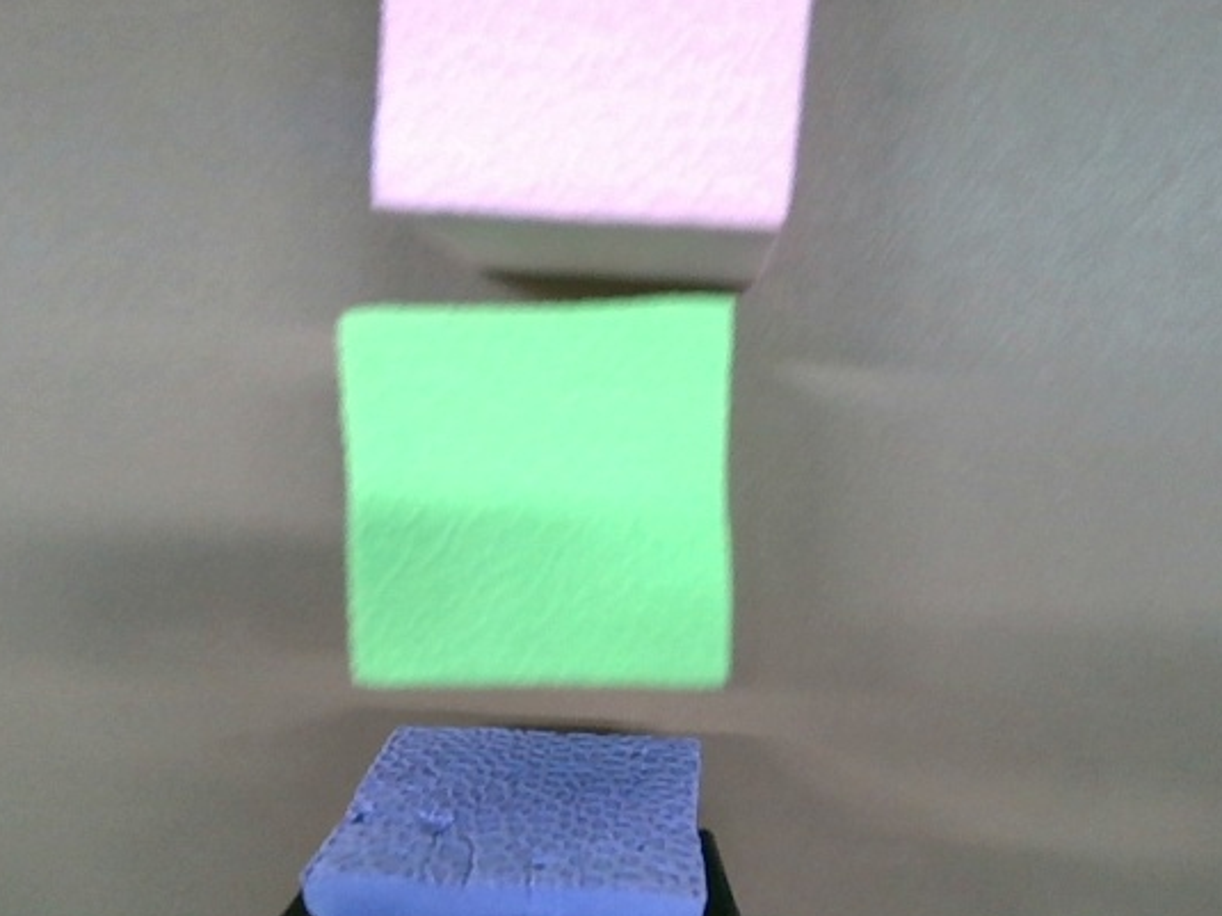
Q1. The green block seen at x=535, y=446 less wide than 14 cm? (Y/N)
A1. Y

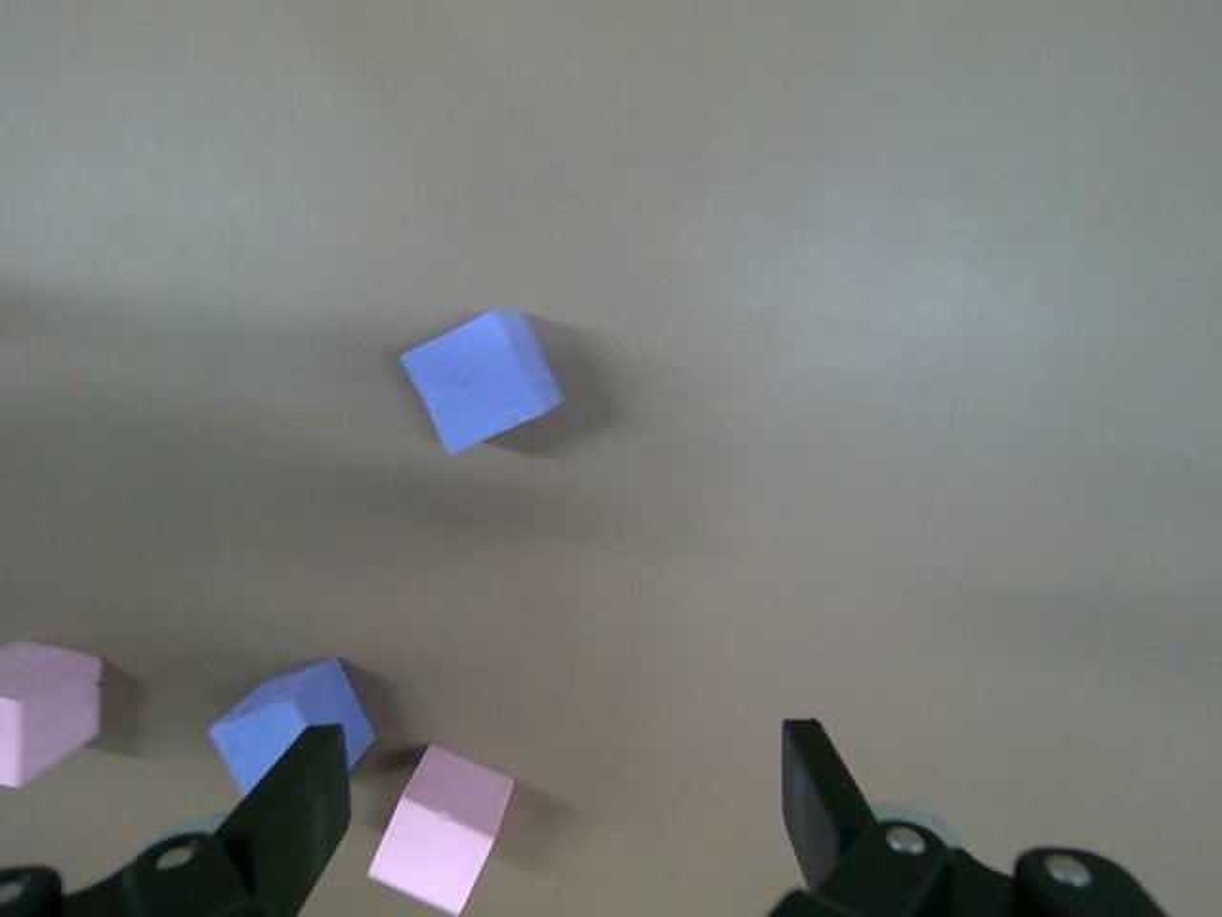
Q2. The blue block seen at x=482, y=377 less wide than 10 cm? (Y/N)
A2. Y

